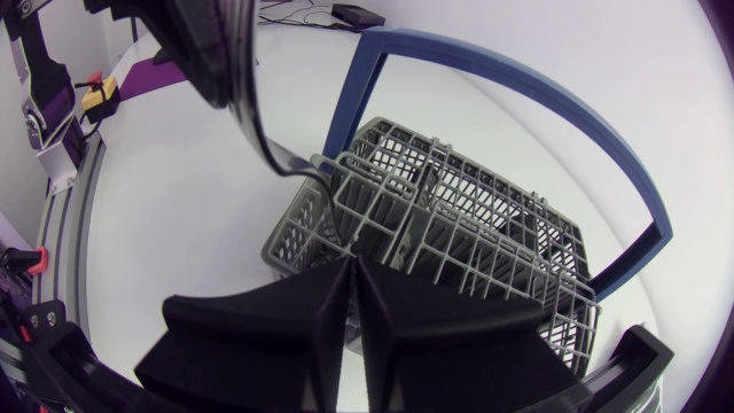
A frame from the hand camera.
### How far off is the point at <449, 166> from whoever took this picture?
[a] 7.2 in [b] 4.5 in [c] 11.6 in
[a]

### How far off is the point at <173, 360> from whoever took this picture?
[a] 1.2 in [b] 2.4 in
[a]

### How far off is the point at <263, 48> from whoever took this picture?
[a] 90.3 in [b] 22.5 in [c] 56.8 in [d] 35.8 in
[b]

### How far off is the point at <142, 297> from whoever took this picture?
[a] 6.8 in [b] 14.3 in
[a]

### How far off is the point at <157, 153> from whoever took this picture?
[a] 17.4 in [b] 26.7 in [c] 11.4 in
[c]

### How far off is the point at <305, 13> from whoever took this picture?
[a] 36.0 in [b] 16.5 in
[a]

